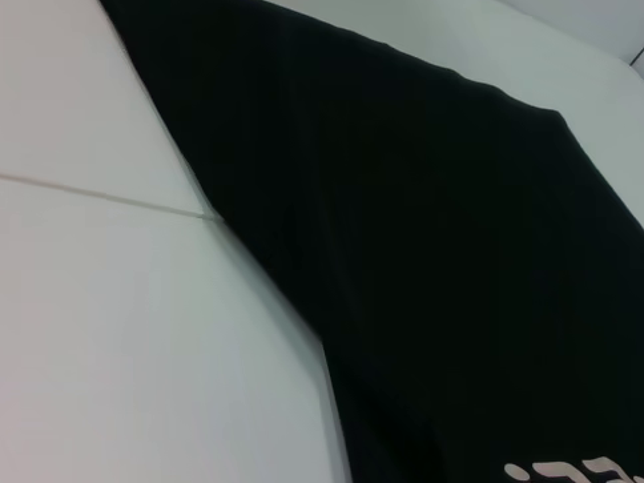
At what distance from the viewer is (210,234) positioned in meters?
0.43

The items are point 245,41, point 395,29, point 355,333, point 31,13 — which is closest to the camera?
point 355,333

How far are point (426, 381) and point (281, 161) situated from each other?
0.17 m

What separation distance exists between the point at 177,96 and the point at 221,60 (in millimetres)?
76

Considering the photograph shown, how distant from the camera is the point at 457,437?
0.41m

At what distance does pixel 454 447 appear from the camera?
403 mm

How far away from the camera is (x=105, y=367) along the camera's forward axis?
0.33 m

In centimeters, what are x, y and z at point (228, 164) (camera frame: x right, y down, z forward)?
(-5.5, -4.6, 48.3)

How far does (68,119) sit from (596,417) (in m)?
0.35

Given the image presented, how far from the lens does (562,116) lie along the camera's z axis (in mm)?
883

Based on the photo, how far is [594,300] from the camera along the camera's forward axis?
0.60 m

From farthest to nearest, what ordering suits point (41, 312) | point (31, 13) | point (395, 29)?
point (395, 29) → point (31, 13) → point (41, 312)

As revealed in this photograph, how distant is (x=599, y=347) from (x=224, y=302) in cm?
29.0

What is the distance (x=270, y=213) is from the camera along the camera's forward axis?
46.7 centimetres

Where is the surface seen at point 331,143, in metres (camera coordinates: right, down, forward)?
(0.007, -0.070, 0.572)

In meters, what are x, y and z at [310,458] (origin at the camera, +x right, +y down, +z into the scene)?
(-0.005, 0.094, 0.352)

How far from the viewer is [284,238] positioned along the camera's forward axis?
0.46 metres

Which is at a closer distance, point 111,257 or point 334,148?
point 111,257

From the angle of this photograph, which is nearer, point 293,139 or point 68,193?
point 68,193

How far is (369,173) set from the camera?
568mm

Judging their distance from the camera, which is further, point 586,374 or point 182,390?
point 586,374

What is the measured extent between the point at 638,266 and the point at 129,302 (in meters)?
0.49

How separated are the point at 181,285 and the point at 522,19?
0.90 meters
